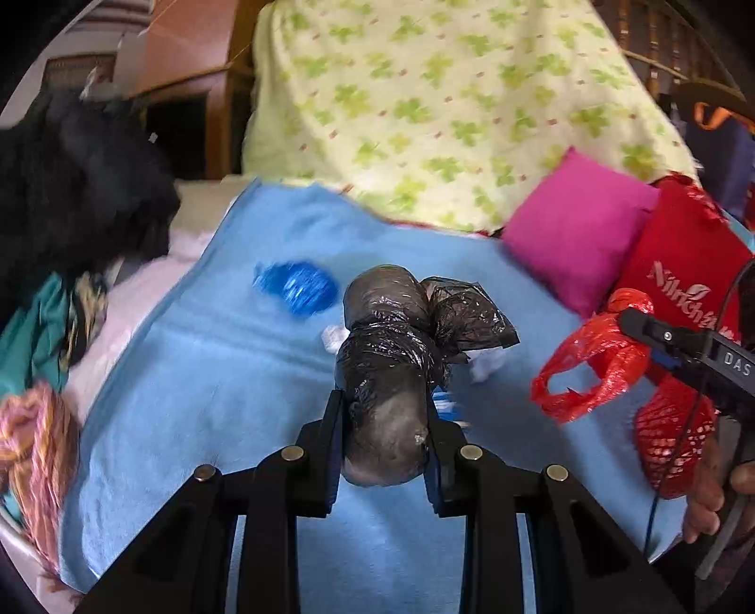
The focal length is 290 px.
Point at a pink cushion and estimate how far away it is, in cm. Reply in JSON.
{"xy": [578, 231], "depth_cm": 44.9}
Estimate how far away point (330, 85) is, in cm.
68.6
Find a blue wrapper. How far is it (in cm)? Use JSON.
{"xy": [297, 285], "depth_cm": 33.1}
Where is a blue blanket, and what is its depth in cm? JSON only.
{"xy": [213, 378], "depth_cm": 26.1}
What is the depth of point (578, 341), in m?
0.155
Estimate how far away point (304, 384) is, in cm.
27.7
